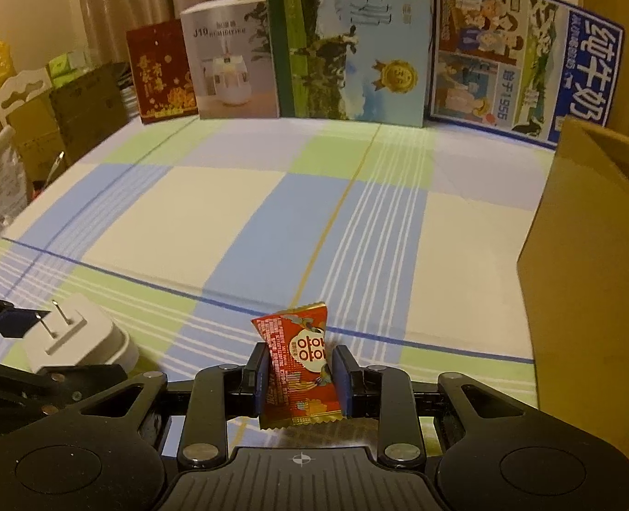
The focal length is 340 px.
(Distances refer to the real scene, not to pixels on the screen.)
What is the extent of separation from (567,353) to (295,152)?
13.35 inches

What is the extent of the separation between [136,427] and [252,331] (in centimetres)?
16.0

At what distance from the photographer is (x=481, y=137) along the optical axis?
1.374 feet

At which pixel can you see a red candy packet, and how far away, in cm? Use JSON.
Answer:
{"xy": [297, 357], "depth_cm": 13.7}

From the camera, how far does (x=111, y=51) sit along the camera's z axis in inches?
52.80

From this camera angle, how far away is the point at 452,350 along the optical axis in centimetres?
19.8

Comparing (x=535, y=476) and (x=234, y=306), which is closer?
(x=535, y=476)

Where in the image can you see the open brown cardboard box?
(601,274)

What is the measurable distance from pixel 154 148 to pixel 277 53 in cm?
21.5

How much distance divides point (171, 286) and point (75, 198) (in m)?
0.244

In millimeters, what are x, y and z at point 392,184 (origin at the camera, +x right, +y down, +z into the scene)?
(78, -71, 333)

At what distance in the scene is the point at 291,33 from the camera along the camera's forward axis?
0.379 m

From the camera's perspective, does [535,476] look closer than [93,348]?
Yes

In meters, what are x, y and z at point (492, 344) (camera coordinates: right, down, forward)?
(0.116, 0.056, 0.198)

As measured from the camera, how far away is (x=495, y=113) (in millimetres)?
410

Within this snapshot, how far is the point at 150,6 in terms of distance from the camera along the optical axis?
3.593 ft

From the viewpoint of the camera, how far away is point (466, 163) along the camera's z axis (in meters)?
0.364

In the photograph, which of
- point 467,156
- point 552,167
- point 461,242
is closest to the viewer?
point 552,167

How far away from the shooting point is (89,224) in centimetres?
31.5

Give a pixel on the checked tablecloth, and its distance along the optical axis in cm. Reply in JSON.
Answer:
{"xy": [219, 210], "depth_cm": 31.6}
